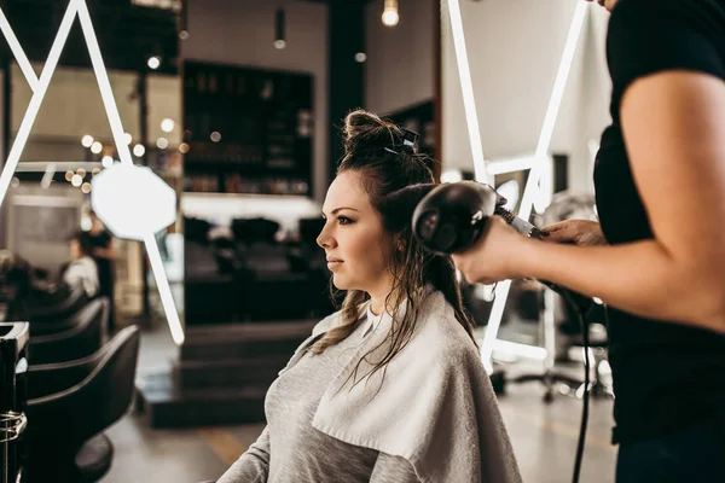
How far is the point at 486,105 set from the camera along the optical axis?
3.61 meters

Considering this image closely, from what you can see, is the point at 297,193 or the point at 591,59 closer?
the point at 591,59

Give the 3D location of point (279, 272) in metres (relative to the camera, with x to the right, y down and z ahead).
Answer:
(-0.89, 0.33, 6.77)

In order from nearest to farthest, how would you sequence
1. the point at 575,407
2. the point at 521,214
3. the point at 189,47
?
the point at 521,214 → the point at 575,407 → the point at 189,47

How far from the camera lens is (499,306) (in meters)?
2.39

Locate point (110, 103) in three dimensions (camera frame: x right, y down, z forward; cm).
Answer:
(-83, -46, 206)

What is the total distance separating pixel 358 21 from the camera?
315 inches

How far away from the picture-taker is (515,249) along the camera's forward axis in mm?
722

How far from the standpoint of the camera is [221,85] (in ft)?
24.5

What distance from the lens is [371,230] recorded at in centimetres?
142

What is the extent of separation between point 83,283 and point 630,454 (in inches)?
200

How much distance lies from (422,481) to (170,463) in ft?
9.53

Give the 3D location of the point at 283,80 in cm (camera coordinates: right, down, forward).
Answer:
(-98, -199, 773)

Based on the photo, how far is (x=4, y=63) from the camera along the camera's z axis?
881cm

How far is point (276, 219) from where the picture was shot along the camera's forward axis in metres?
7.58

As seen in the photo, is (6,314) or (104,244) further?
(104,244)

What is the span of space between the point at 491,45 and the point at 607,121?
1046 mm

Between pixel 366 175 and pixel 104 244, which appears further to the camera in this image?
pixel 104 244

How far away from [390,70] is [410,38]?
1.66 feet

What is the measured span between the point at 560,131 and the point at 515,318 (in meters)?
2.18

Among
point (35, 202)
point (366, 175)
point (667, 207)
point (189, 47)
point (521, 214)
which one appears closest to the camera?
point (667, 207)

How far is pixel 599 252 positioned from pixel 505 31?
2.22 meters

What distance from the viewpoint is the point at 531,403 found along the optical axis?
490 cm
